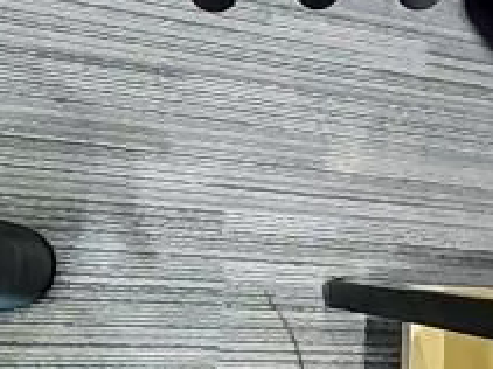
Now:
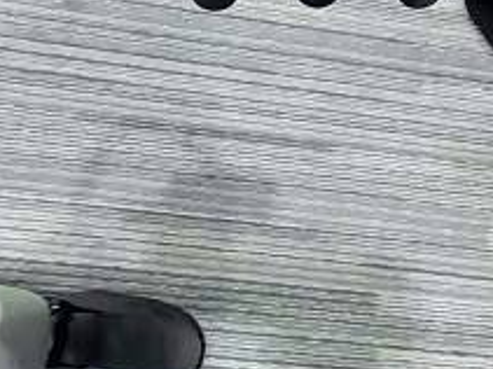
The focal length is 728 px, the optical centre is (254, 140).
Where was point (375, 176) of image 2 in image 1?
[224, 102]
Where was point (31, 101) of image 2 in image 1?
out of view
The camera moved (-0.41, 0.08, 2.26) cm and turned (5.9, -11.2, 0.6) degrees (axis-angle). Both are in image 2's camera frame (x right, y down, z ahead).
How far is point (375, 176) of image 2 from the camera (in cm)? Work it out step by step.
Same point in image 1: (224, 102)
Lens distortion: small
Corrected for the turn = (224, 102) rotated by (-5.9, 11.2, -0.6) degrees = (367, 177)
Disparity in x = 367 - 375 = -8 px, too small to triangulate
Estimated depth ≈ 60.6 cm
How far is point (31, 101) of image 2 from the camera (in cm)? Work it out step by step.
Same point in image 1: out of view, so can't triangulate
Estimated depth ≈ 57.3 cm
